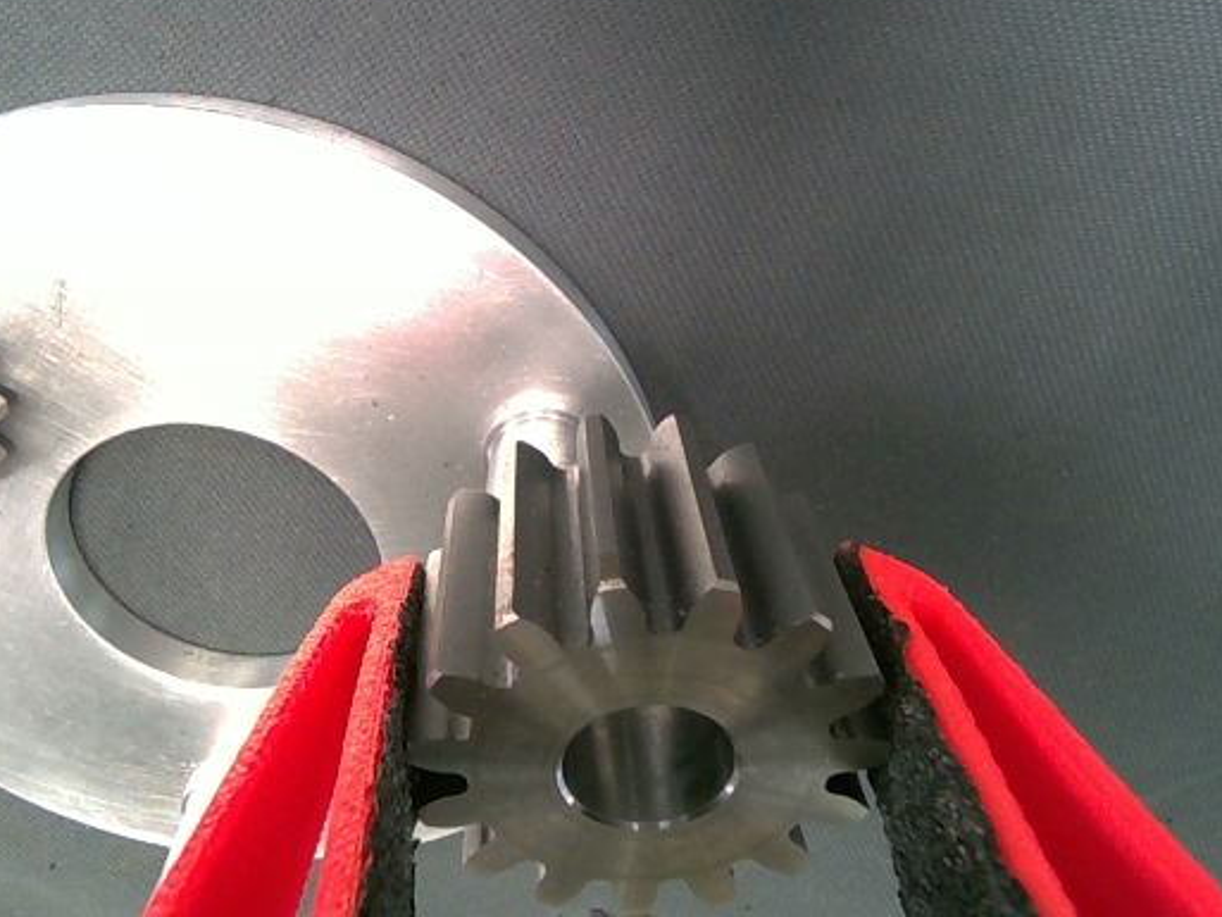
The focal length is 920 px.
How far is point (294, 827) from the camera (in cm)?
7.1
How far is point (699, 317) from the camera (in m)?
0.12
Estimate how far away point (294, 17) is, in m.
0.11
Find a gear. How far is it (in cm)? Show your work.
Position in the image: (651, 677)
Edge pixels: (425, 665), (875, 665)
Apparent size = 875 - 425 = 450 px
True size ≈ 3.7 cm
Depth = focal length · true size / apparent size = 920 · 3.7 / 450 = 7.6 cm
